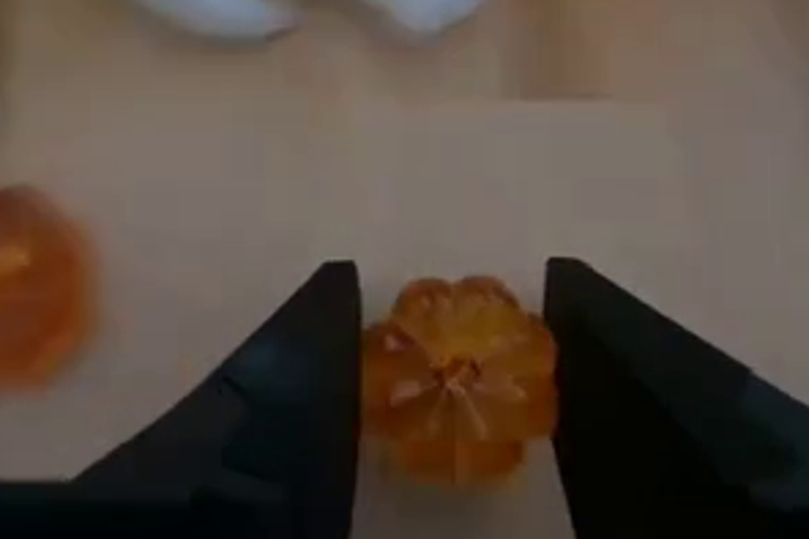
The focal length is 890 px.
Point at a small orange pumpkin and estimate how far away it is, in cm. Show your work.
Location: (460, 376)
Opposite edges: (459, 280), (459, 482)
Size in the image = 482 − 280 = 202 px
True size ≈ 2.2 cm
Depth = focal length × true size ÷ size in the image = 890 × 2.2 ÷ 202 = 9.7 cm
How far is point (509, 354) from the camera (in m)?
0.096
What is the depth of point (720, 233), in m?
0.122
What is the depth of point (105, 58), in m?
0.121
